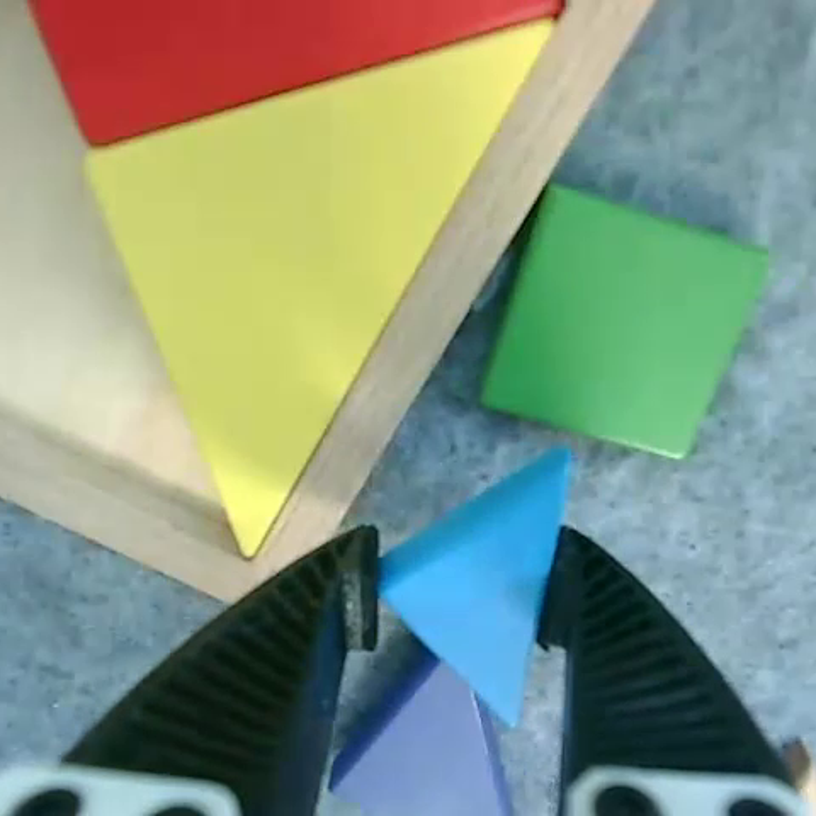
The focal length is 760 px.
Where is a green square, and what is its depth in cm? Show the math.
Location: (623, 322)
Endpoints: (509, 292), (732, 360)
Span in pixels = √((732 − 509)² + (360 − 292)²) = 233 px
True span ≈ 3.6 cm
Distance from the camera = focal length × true span / span in pixels = 760 × 3.6 / 233 = 11.7 cm
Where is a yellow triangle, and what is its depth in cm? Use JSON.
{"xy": [281, 255], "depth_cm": 11.5}
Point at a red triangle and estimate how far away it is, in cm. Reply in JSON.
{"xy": [264, 51], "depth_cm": 10.4}
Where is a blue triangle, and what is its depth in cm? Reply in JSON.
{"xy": [483, 570], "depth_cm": 11.0}
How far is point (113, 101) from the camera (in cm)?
10.6
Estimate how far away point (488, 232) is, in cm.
11.4
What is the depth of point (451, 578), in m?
0.110
